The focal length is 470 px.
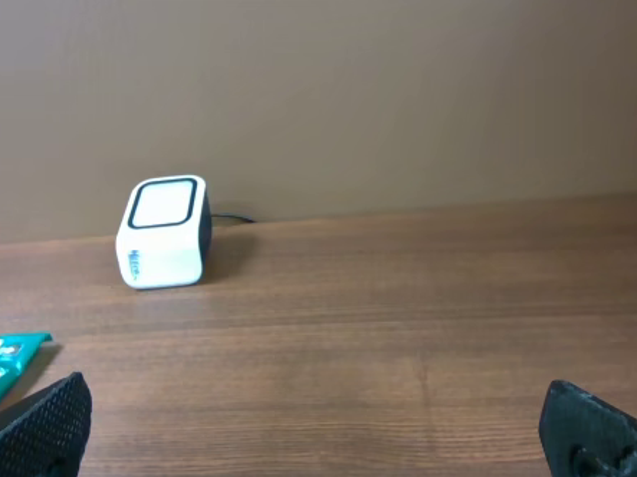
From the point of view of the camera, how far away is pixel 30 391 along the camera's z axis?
37.9 centimetres

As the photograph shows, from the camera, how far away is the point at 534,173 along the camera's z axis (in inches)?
23.91

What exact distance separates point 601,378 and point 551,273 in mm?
148

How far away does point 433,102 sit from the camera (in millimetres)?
567

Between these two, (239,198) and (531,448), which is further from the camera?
(239,198)

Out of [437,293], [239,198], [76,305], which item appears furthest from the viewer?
[239,198]

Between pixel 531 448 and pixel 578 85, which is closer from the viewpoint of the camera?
pixel 531 448

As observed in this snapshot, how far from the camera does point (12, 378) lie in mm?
379

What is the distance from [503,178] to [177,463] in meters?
0.51

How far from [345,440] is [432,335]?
0.421 feet

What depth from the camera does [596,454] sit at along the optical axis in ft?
0.26

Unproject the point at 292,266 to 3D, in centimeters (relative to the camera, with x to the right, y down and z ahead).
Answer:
(-2.9, 3.1, 52.5)

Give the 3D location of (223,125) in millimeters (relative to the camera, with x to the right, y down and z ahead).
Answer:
(-119, -142, 584)

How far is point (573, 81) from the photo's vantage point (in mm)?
554

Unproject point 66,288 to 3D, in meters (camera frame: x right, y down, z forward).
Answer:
(-0.287, 0.056, 0.529)

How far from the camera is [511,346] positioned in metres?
0.38

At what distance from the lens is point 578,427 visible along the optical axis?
3.26 inches

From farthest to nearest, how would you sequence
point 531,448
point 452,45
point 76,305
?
point 452,45, point 76,305, point 531,448

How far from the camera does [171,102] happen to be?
1.874 feet

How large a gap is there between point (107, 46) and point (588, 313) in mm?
582

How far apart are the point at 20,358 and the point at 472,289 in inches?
16.09

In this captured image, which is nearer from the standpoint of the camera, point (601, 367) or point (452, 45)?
point (601, 367)

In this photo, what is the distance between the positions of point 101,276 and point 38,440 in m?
0.51
